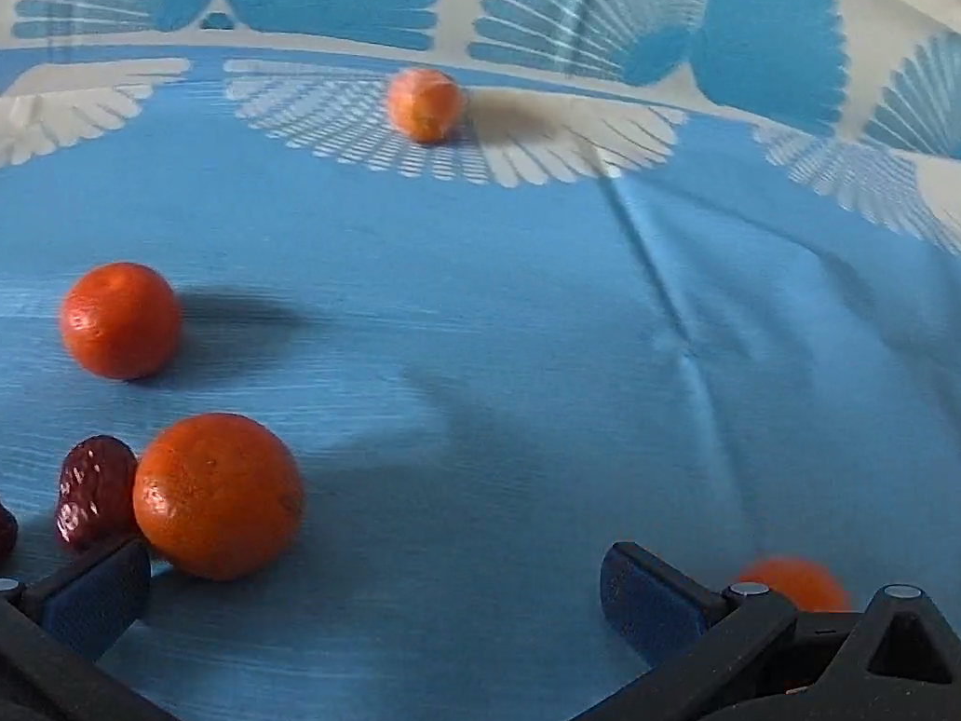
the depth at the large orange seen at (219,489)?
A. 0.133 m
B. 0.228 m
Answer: A
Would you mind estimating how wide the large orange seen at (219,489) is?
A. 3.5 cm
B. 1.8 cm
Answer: A
